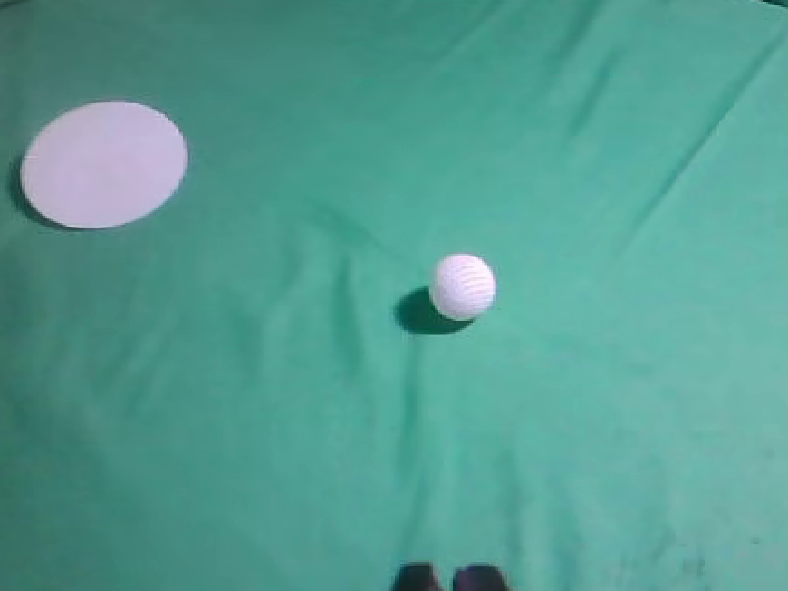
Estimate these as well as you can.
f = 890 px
Would the small white dimpled ball seen at x=462, y=289 make it through a 0.02 m-wide passage? (yes/no)
Answer:
No.
Give me the range from the camera to the small white dimpled ball seen at x=462, y=289. Tell me briefly.
Answer:
It's 0.525 m away.
